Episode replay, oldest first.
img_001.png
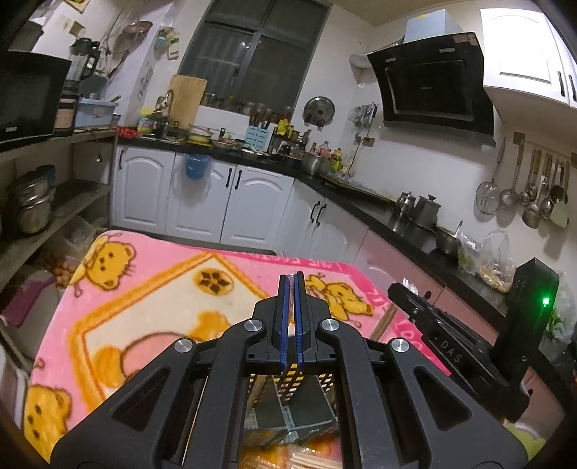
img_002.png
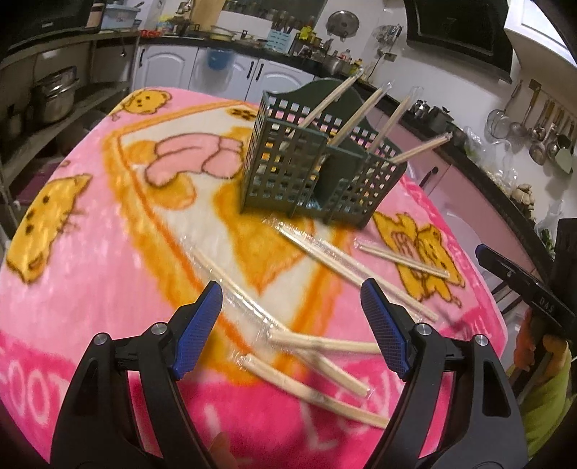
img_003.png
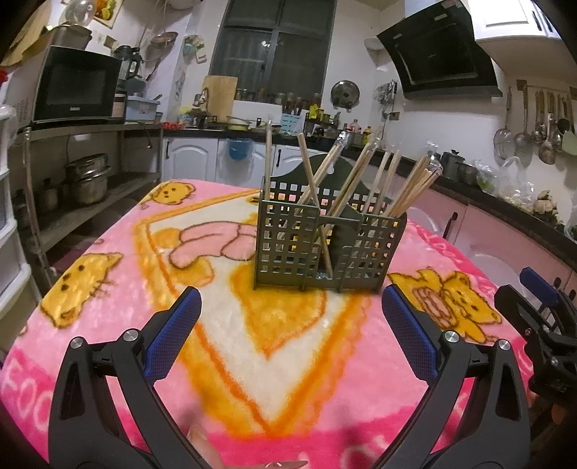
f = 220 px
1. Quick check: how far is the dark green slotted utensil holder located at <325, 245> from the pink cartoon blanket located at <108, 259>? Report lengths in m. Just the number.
0.30
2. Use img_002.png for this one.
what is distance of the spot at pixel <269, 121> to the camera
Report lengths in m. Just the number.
0.18
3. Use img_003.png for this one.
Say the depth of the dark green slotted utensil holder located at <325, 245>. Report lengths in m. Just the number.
0.27
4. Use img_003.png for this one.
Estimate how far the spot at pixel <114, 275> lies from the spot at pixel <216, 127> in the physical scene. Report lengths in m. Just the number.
1.84
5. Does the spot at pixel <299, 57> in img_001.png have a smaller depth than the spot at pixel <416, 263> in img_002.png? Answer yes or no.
No.
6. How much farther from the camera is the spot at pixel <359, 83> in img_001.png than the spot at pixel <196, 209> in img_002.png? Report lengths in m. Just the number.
1.61
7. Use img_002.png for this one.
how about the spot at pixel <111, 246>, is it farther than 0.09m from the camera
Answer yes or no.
Yes.
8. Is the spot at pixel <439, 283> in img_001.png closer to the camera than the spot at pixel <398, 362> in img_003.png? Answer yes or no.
No.
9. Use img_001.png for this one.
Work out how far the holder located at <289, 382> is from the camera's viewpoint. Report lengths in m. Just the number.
0.22
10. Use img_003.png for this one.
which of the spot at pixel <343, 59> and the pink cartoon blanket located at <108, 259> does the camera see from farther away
spot at pixel <343, 59>
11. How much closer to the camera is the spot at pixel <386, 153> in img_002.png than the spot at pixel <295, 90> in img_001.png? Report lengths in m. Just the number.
1.54
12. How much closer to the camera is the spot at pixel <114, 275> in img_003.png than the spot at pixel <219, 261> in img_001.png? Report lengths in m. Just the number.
0.32
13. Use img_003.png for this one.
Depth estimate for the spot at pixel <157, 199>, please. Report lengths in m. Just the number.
0.49
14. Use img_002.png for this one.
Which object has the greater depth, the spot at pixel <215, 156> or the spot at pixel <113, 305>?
spot at pixel <215, 156>
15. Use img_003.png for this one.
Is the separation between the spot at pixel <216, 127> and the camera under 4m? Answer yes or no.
Yes.
